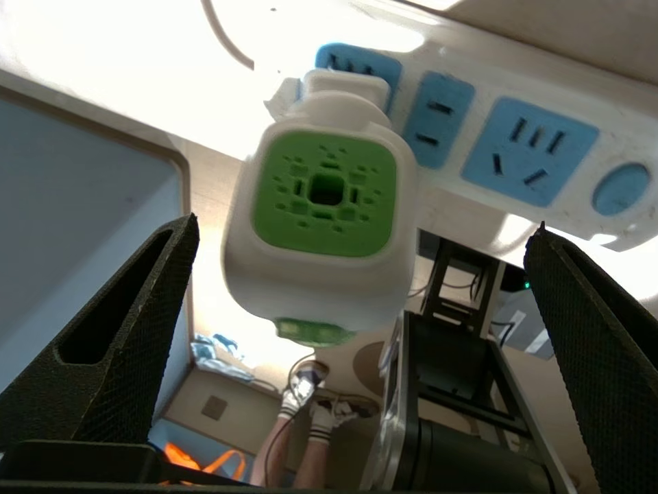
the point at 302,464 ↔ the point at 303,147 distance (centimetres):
194.9
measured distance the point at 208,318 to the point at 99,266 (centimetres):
81.0
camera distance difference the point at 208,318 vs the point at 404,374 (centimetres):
131.6
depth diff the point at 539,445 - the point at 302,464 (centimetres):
-137.6
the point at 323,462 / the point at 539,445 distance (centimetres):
155.3
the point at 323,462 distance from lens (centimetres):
183.8
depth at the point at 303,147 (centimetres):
12.2
